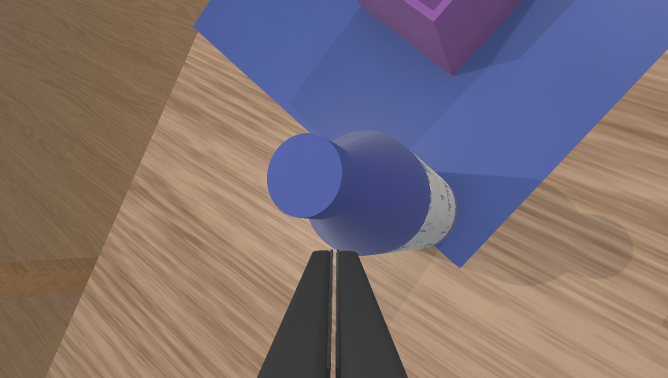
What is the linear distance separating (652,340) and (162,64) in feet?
4.808

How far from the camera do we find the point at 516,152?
276mm

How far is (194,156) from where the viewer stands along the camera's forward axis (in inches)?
15.97

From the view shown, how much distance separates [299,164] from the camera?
135mm

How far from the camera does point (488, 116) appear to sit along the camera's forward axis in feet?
0.941

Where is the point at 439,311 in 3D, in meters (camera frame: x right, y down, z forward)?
(0.079, 0.092, 0.286)

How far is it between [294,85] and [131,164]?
120.2 centimetres

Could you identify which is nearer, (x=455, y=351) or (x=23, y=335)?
(x=455, y=351)

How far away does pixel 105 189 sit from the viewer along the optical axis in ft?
4.575

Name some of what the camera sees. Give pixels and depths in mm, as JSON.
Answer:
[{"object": "bottle", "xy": [379, 195], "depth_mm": 154}]

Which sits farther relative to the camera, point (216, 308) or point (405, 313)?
point (216, 308)

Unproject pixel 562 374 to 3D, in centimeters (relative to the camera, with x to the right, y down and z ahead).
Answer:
(14.9, 12.1, 25.0)

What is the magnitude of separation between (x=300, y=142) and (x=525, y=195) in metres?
0.201

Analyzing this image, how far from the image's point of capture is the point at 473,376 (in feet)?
0.890

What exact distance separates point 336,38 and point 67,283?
4.256 feet

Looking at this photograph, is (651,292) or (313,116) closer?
(651,292)

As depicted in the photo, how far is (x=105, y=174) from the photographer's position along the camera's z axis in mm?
1406

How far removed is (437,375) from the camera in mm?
281
